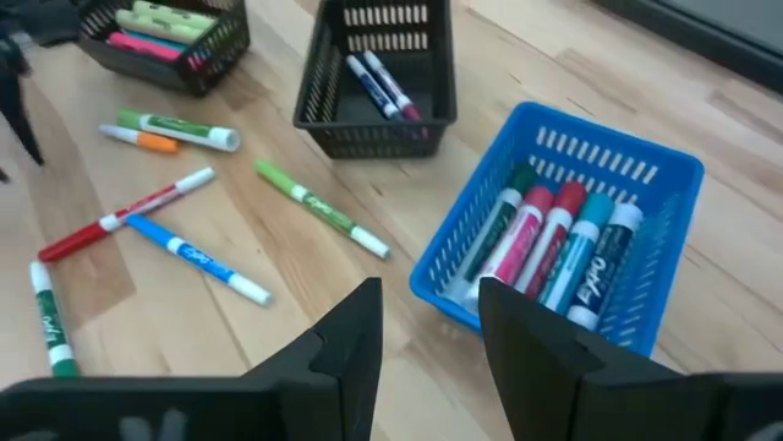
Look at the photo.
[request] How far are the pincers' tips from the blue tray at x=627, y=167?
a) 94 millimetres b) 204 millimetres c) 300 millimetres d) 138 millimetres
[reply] b
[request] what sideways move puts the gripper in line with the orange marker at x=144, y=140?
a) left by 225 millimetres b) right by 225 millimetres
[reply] a
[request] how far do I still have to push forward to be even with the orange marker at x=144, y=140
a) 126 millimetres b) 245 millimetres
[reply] b
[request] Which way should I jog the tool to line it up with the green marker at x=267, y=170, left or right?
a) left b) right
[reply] a
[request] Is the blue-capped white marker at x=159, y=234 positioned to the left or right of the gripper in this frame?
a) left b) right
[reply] a
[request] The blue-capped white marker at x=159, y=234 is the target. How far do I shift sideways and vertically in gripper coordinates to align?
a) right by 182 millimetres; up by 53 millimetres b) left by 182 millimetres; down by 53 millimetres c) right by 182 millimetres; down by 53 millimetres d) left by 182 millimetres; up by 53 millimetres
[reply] b
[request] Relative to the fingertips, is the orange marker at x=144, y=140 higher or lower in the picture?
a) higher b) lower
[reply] a
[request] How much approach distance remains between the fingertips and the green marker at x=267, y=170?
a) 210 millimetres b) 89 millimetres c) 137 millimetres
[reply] a
